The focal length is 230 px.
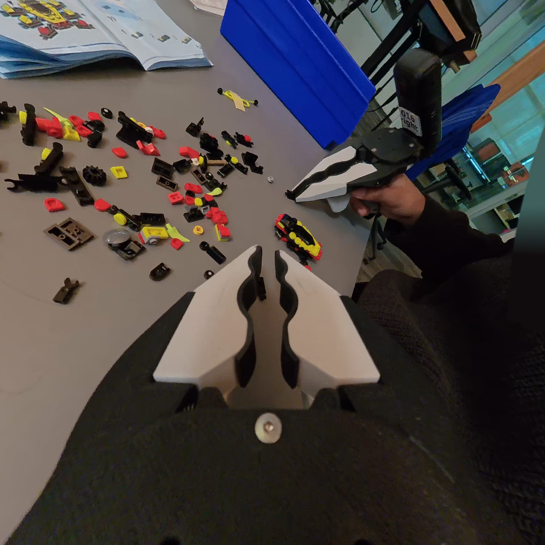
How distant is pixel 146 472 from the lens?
0.044 metres

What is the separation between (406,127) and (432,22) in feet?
4.897

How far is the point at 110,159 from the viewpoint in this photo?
0.177 meters

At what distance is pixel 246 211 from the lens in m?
0.245

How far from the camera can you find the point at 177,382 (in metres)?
0.063

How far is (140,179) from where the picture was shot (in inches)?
7.29

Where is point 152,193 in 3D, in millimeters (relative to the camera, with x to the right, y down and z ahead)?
(-98, -65, 186)

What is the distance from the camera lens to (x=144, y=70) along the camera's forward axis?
24.2 centimetres

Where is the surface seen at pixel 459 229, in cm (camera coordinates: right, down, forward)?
(28.5, -6.6, 34.8)

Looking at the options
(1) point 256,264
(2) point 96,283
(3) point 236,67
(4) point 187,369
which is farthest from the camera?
(3) point 236,67

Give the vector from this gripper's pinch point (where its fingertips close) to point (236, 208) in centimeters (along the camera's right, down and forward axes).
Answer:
(-3.7, -5.2, 8.4)

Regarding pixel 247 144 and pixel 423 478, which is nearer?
pixel 423 478

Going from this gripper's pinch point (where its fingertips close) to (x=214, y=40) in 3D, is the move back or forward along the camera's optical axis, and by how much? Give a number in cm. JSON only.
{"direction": "forward", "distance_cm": 21.6}

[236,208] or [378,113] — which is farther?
[378,113]

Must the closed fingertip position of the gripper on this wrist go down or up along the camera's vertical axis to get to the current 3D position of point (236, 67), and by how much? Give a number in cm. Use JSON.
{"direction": "up", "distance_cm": 32.3}

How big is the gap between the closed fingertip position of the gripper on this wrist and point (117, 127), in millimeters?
174

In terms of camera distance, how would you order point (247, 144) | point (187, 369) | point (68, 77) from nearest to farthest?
point (187, 369) < point (68, 77) < point (247, 144)

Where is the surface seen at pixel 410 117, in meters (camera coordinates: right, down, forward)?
(0.162, -0.182, 0.269)

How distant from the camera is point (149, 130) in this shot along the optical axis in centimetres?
20.3

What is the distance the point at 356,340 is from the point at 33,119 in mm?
230

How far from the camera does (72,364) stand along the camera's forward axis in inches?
4.61

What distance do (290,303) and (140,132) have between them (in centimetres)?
20.1

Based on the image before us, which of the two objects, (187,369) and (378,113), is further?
(378,113)

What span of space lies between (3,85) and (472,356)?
1.340 ft

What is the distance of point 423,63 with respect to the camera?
21.7 centimetres

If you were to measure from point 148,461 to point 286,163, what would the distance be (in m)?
0.360

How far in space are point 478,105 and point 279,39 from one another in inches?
57.03
